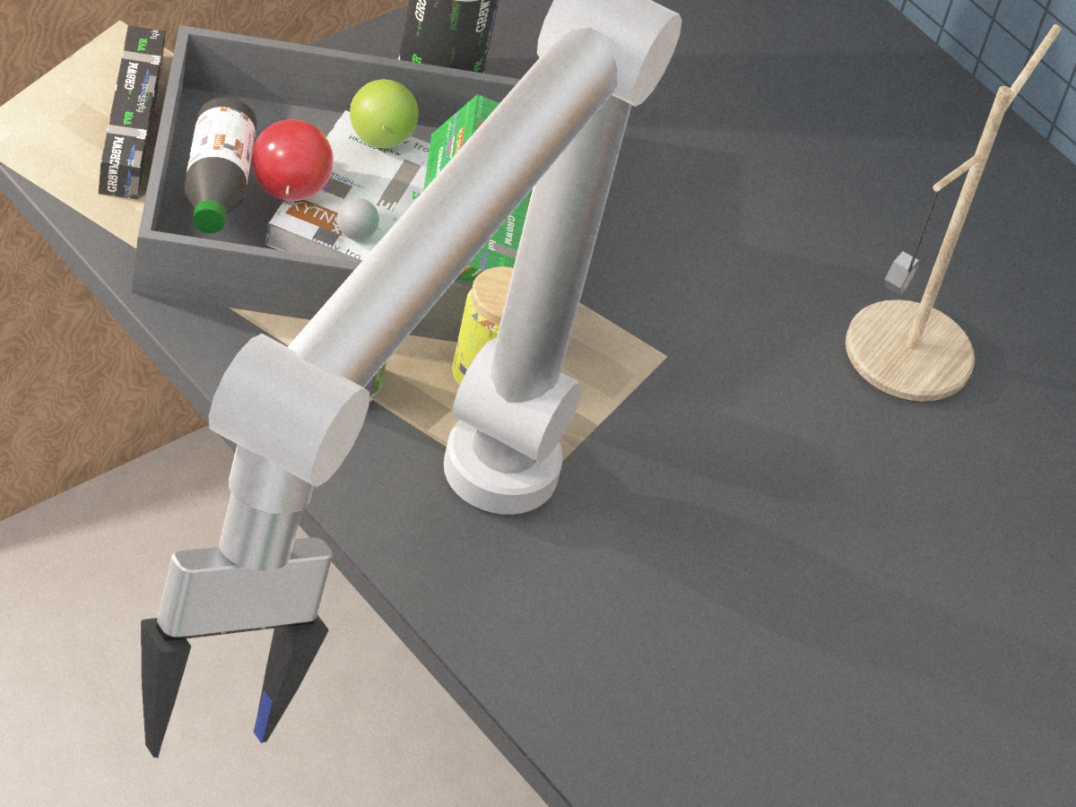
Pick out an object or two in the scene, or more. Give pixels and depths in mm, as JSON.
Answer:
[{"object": "bottle", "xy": [220, 161], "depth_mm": 2941}, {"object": "ball", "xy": [358, 219], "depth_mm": 2971}]

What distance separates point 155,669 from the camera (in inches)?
91.98

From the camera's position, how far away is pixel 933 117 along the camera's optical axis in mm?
3312

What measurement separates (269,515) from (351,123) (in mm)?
855

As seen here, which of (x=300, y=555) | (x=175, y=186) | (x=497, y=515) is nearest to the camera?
(x=300, y=555)

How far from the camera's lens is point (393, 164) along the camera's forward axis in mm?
3078

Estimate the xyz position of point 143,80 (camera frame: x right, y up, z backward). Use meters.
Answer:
(-0.387, 0.316, -3.085)

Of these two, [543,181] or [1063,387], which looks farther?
[1063,387]

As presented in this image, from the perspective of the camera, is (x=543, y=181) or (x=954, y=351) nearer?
(x=543, y=181)

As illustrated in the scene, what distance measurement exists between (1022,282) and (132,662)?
4.161ft

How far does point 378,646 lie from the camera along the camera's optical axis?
3.917 metres

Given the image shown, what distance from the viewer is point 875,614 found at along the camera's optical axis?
2836 millimetres

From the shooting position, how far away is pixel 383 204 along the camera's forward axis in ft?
9.966

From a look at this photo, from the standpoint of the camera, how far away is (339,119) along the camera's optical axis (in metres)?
3.108

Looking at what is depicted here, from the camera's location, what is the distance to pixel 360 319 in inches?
90.18

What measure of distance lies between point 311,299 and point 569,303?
354mm

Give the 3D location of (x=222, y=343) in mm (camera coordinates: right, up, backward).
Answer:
(-293, 55, -2927)

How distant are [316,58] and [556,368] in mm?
532
